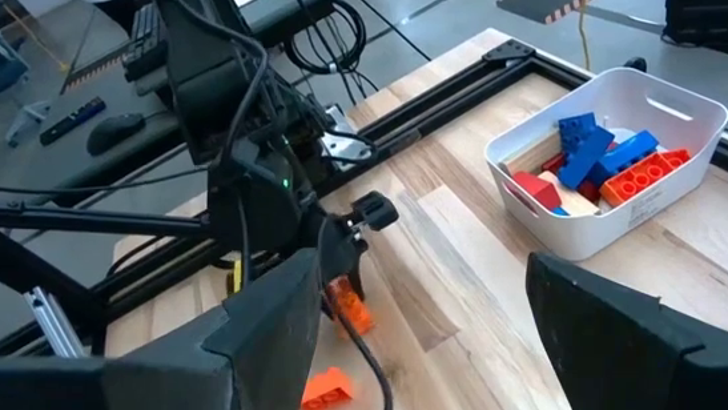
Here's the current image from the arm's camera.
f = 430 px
The distance between the camera and point x=92, y=101 comes out to 1.075 meters.
Between point x=273, y=237 and point x=477, y=358, the one lying at greater depth is point x=477, y=358.
Straight-line distance, point x=477, y=358 to point x=186, y=49: 0.368 meters.
